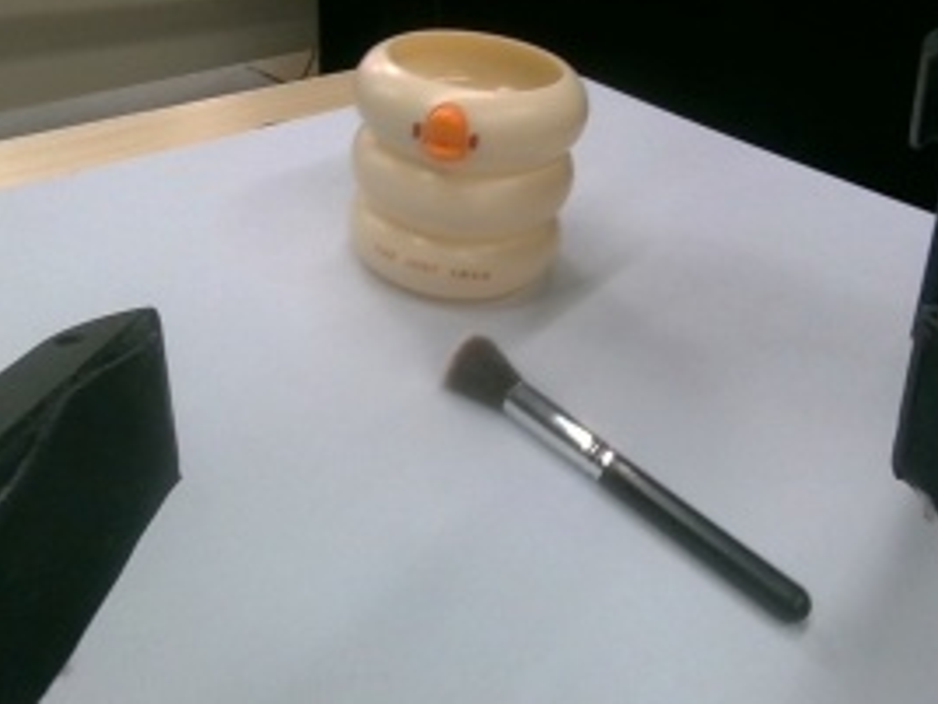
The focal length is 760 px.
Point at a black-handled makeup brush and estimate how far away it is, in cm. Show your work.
Pixel: (628, 478)
Endpoints: (455, 354), (809, 604)
Size in the image = sqrt((809 - 455)^2 + (604 - 354)^2) = 433 px
Physical size ≈ 14.3 cm
Depth = focal length * physical size / size in the image = 760 * 14.3 / 433 = 25.1 cm
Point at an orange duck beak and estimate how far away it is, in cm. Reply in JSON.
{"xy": [446, 127], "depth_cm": 29.2}
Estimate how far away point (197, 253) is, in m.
0.354
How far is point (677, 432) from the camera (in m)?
0.293
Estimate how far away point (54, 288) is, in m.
0.320
